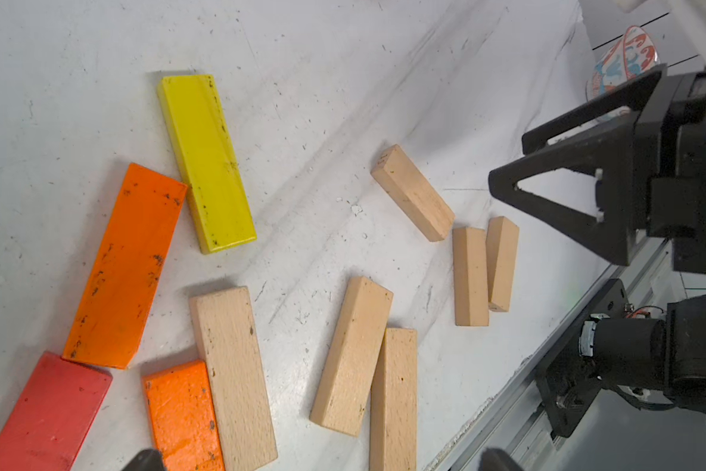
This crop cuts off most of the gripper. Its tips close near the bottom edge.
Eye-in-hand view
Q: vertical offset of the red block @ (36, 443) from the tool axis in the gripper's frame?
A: Down by 5.4cm.
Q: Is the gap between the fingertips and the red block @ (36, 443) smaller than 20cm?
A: Yep.
